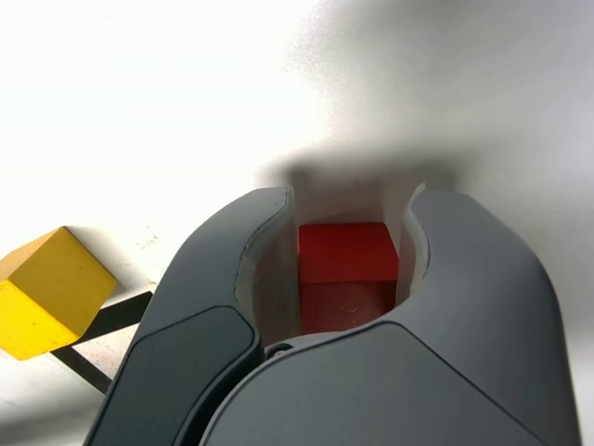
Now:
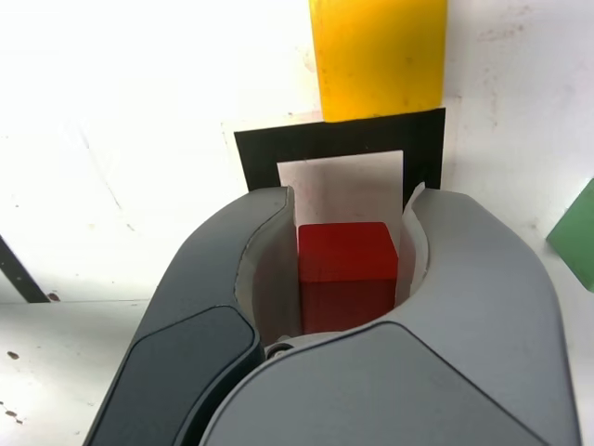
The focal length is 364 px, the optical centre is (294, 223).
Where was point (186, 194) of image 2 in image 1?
[30, 376]
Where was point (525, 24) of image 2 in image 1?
[156, 235]
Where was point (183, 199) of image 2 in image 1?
[30, 379]
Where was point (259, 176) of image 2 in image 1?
[67, 356]
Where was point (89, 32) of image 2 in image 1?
out of view
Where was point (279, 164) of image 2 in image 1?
[74, 347]
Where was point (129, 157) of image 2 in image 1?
out of view
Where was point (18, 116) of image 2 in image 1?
out of view
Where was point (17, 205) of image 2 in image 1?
out of view
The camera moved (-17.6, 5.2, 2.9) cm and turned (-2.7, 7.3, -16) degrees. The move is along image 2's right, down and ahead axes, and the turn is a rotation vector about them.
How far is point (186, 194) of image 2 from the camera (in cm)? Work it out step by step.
Match in image 1: (30, 376)
Lens distortion: small
With the camera's turn undone = (30, 376) rotated by (2.7, -7.3, 16) degrees = (-78, 280)
Shift in x = -78 - 186 = -264 px
Pixels from centre = -78 - 294 = -372 px
Depth = (focal length * move right - pixels from centre * move ahead) / shift = (364 * (-17.6) - (-372) * 2.9) / (-264) = (-6406.4 - (-1078.8)) / (-264) = -5327.6 / (-264) = 20.2 cm
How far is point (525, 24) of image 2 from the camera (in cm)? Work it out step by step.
Match in image 1: (156, 235)
Lens distortion: small
With the camera's turn undone = (156, 235) rotated by (2.7, -7.3, 16) degrees = (105, 171)
Shift in x = 105 - 525 = -420 px
Pixels from centre = 105 - 294 = -189 px
Depth = (focal length * move right - pixels from centre * move ahead) / shift = (364 * (-17.6) - (-189) * 2.9) / (-420) = (-6406.4 - (-548.1)) / (-420) = -5858.3 / (-420) = 13.9 cm
